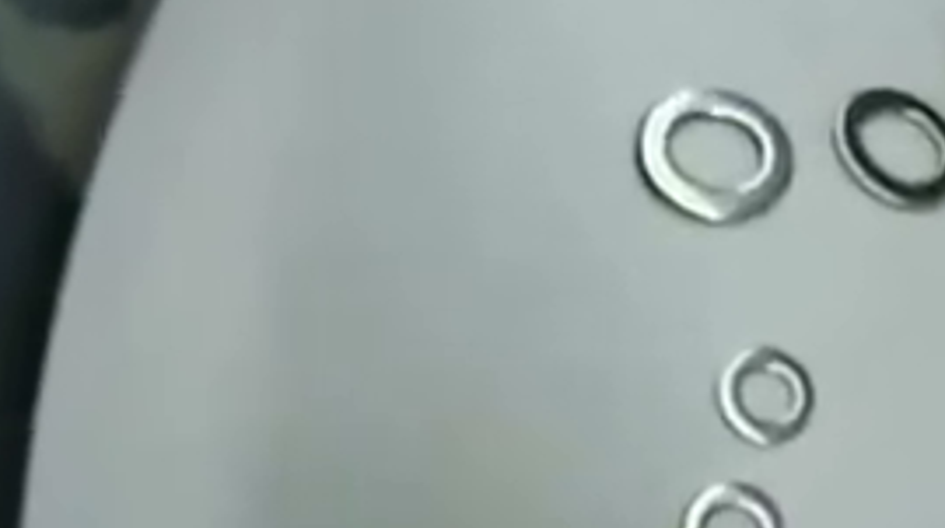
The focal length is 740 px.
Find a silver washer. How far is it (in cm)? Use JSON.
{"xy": [715, 204], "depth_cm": 15.7}
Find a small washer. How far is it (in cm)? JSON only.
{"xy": [911, 194], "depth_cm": 15.8}
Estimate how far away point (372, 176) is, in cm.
16.2
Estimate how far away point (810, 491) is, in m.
0.133
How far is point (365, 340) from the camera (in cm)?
14.6
